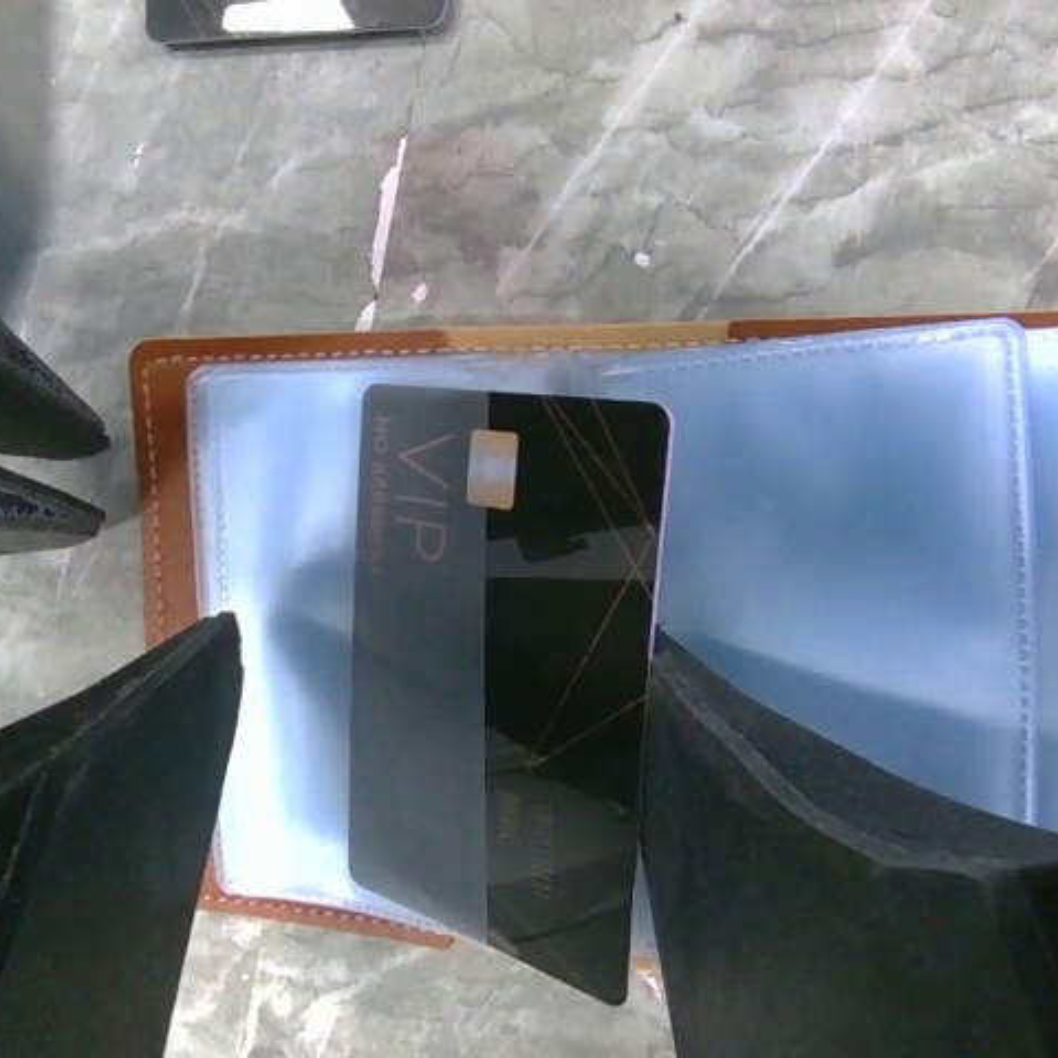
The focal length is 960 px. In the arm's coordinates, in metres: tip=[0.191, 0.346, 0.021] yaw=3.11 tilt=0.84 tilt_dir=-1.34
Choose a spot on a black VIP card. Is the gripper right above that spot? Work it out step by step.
Black VIP card: at (512, 660)
Going straight down, the gripper lands at: (423, 644)
Error right in the image: about 0.015 m
Error up in the image: about -0.001 m
Image right, in the arm's axes = (cos(yaw), sin(yaw)) = (cos(3.11), sin(3.11)) = (-1.000, 0.032)
Image up, in the arm's axes = (-sin(yaw), cos(yaw)) = (-0.032, -1.000)
Move = error right * image right + error up * image up = 0.015 * (-1.000, 0.032) + (-0.001) * (-0.032, -1.000) = (-0.015, 0.001) m
Target = tip + move = (0.191, 0.346) + (-0.015, 0.001) = (0.176, 0.347) m
Length of the move = sqrt((-0.015)^2 + 0.001^2) = 0.015 m
Lined up (within 0.02 m)? 0.015 < 0.02, so yes
